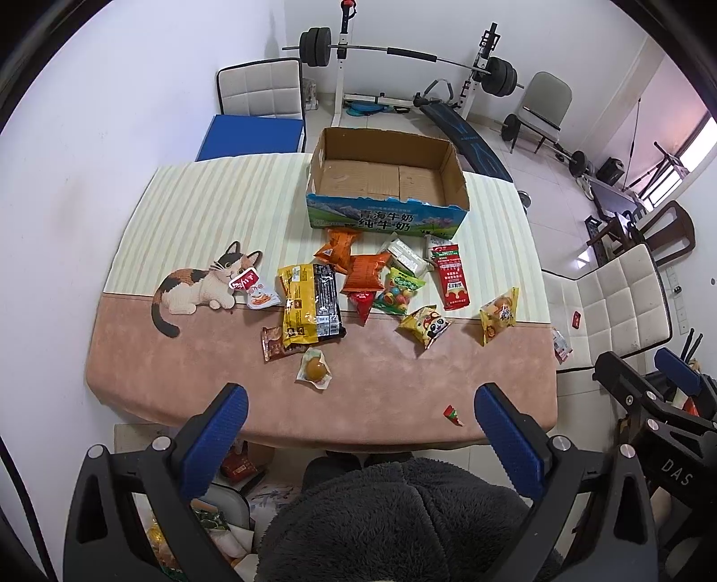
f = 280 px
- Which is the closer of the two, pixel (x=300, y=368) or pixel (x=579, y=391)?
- pixel (x=300, y=368)
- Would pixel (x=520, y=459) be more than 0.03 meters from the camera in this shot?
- yes
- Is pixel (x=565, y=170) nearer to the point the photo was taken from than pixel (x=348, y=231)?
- no
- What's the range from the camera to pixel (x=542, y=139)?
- 1.760 meters
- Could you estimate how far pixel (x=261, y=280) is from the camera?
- 0.541 meters
